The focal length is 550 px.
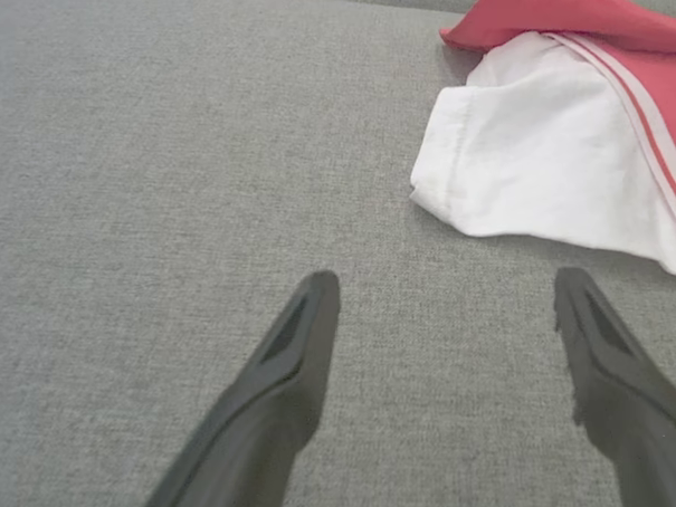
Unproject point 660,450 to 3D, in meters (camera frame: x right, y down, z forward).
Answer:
(0.041, 0.025, 0.064)

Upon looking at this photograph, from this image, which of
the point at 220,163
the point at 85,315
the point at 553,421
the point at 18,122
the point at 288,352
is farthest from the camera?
the point at 18,122

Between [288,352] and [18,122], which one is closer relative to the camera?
[288,352]

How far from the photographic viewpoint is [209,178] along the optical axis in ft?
0.742

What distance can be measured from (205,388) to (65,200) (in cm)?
10.0

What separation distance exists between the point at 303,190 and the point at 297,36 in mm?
145

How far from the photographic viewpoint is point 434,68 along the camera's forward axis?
0.295 m

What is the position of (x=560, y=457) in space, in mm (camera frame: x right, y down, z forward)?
(62, 58, 149)

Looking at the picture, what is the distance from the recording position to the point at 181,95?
270 mm

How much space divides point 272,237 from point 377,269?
4.0 cm

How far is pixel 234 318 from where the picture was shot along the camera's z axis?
0.596 feet

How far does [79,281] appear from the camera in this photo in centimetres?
19.3

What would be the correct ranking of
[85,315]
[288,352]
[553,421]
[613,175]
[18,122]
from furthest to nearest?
[18,122]
[613,175]
[85,315]
[553,421]
[288,352]

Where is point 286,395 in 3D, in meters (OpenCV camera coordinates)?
(-0.007, 0.020, 0.081)

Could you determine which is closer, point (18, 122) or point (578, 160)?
point (578, 160)

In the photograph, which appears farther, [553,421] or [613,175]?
[613,175]

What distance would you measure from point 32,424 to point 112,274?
52 mm

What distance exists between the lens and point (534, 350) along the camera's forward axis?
17.0 cm

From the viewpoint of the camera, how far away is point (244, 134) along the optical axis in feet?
0.809

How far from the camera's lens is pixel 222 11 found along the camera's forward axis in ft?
1.156

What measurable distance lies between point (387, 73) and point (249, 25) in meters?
0.099

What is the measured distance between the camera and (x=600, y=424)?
0.079 metres

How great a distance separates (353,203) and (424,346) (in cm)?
6.8
